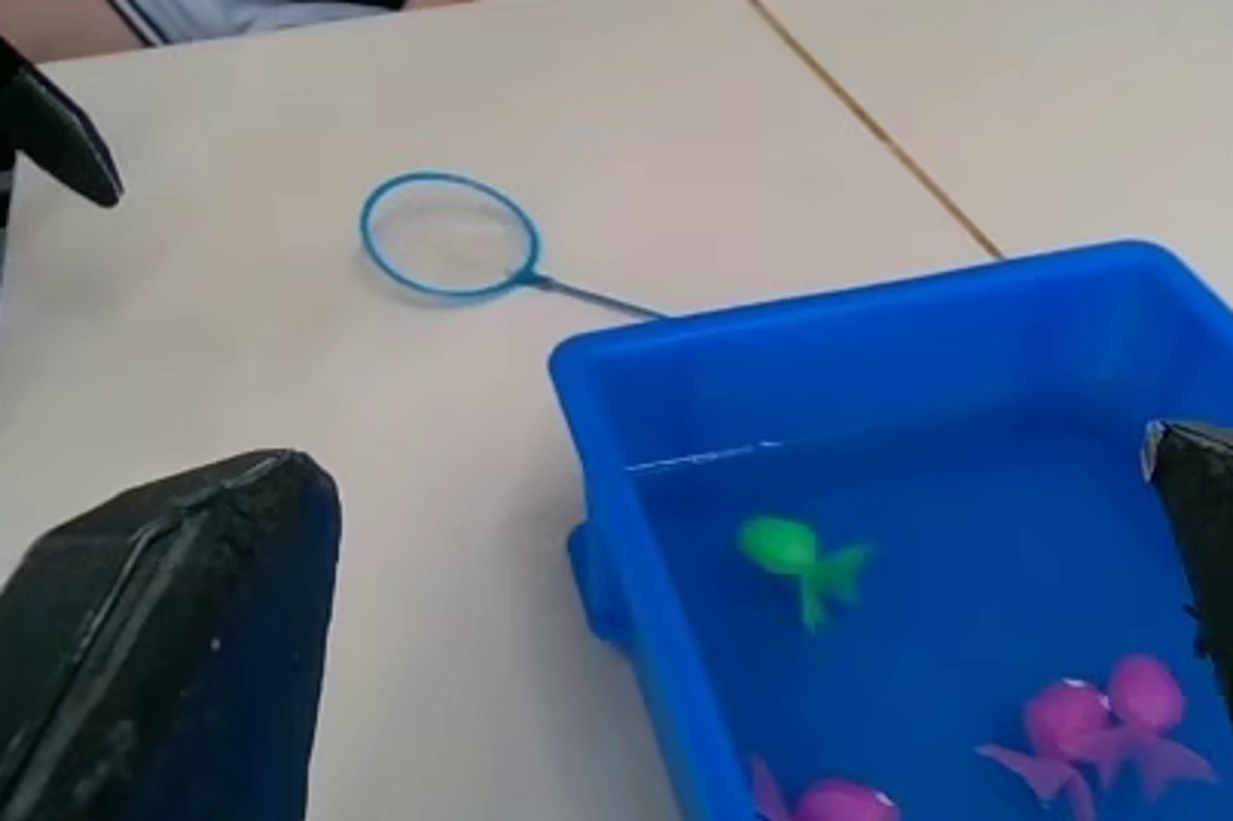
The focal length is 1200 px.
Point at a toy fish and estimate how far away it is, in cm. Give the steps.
Location: (779, 544)
Edge pixels: (752, 559), (856, 594)
Apparent size = √((856 - 752)² + (594 - 559)²) = 110 px
Real size ≈ 3.0 cm
Distance = focal length × real size / apparent size = 1200 × 3.0 / 110 = 32.7 cm
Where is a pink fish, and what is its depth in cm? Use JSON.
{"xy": [1072, 712], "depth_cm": 28.8}
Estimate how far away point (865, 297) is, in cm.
33.2
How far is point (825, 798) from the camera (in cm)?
27.3
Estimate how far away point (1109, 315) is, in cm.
35.6
